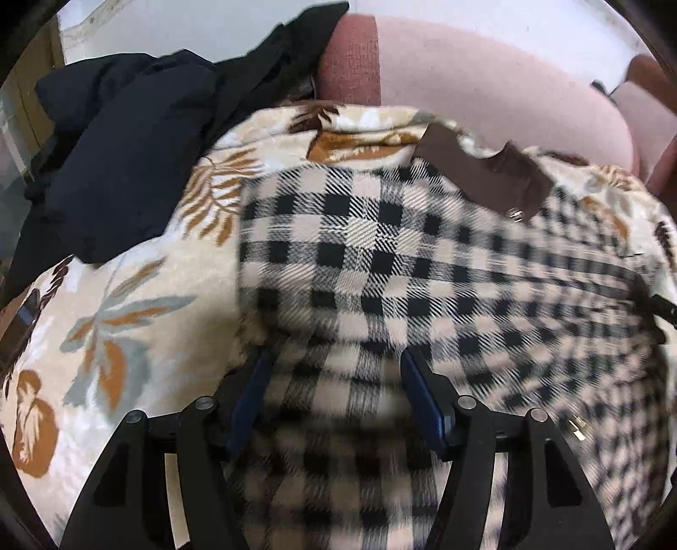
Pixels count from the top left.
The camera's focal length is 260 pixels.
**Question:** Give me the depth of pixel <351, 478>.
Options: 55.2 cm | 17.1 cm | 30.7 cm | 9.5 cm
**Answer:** 9.5 cm

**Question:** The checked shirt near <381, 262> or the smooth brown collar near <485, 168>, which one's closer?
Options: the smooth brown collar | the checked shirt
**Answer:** the checked shirt

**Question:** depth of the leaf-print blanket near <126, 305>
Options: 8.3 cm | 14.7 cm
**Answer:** 14.7 cm

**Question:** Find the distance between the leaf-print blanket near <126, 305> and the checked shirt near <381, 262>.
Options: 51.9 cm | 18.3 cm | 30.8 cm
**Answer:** 18.3 cm

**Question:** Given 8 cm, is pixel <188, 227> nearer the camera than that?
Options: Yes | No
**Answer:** No

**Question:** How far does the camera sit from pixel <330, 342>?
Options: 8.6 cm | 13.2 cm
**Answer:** 13.2 cm

